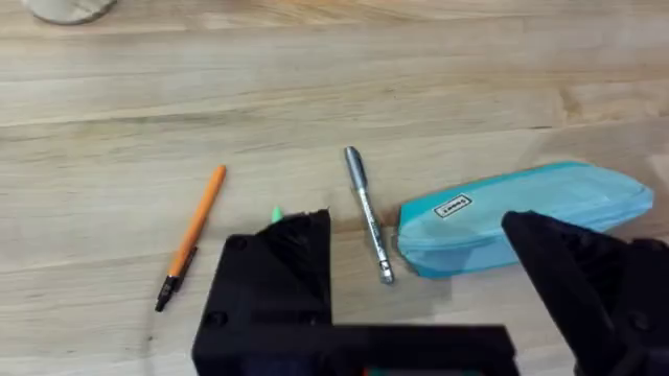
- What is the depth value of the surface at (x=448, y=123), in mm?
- Approximately 412mm.
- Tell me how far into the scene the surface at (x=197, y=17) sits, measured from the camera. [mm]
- Approximately 403mm.
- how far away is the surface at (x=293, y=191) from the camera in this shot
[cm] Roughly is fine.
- Approximately 38cm.
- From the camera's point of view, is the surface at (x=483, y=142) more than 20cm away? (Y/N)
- Y.
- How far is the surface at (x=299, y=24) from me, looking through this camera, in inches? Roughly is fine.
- Approximately 16in.
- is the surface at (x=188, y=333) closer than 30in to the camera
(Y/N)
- Y.
